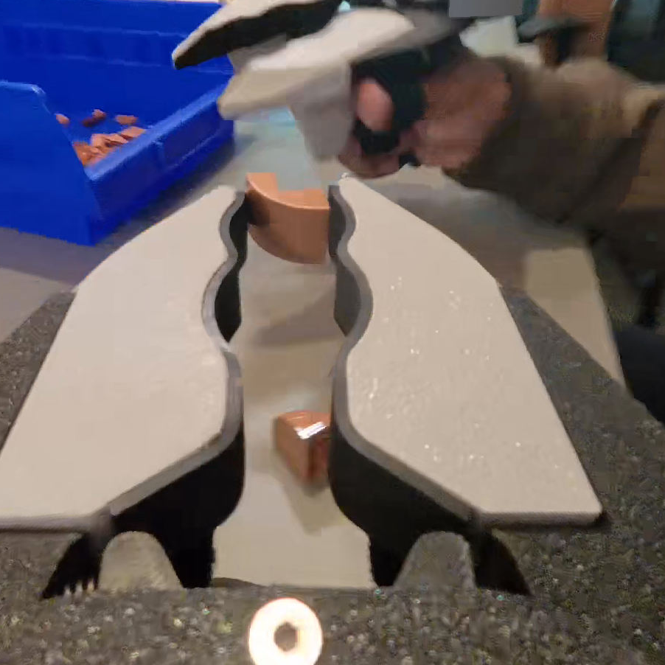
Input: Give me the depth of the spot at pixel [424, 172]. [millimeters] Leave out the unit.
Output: 420
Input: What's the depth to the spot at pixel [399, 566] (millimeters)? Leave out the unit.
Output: 205
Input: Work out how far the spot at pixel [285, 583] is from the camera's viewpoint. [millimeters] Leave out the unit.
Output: 200
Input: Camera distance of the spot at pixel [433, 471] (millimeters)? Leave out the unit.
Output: 72
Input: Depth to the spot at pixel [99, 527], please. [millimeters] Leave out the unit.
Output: 65
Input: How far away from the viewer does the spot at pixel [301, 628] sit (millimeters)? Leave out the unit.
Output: 57
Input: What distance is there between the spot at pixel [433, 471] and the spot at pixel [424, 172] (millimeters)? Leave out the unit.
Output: 376
